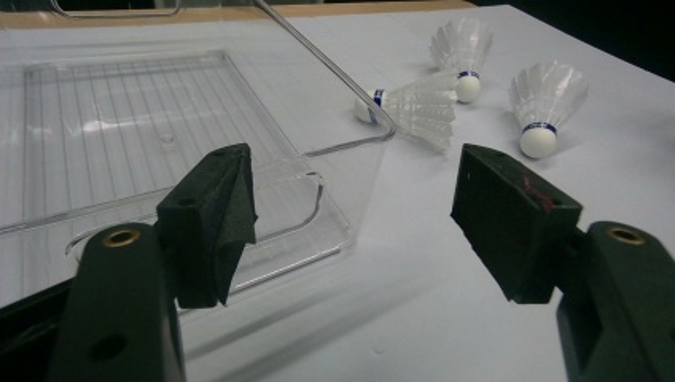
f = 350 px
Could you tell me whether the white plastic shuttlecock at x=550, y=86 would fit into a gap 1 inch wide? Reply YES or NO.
NO.
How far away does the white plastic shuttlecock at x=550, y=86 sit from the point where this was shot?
Depth: 0.284 meters.
